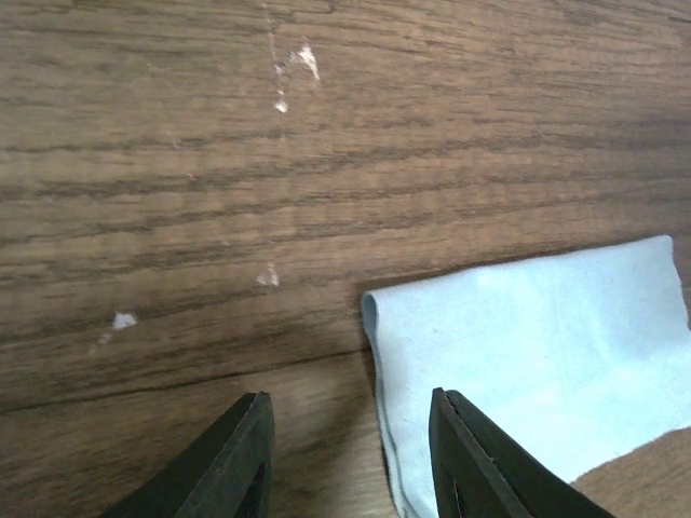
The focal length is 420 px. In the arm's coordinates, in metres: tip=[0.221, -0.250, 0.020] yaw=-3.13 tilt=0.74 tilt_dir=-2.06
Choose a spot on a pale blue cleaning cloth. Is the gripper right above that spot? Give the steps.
Pale blue cleaning cloth: pixel (567, 345)
Going straight down, the gripper lands at: (332, 409)
Offset right in the image ≈ 0.082 m
Offset up in the image ≈ 0.015 m
Image right, in the arm's axes = (cos(yaw), sin(yaw)) = (cos(-3.13), sin(-3.13)) = (-1.000, -0.012)
Image up, in the arm's axes = (-sin(yaw), cos(yaw)) = (0.012, -1.000)
Move = offset right · image right + offset up · image up = 0.082 · (-1.000, -0.012) + 0.015 · (0.012, -1.000) = (-0.082, -0.016) m
Target = tip + move = (0.221, -0.250) + (-0.082, -0.016) = (0.139, -0.266) m
Distance to move = √((-0.082)² + (-0.016)²) = 0.084 m
Lined up (within 0.02 m)? 0.084 ≥ 0.02, so no
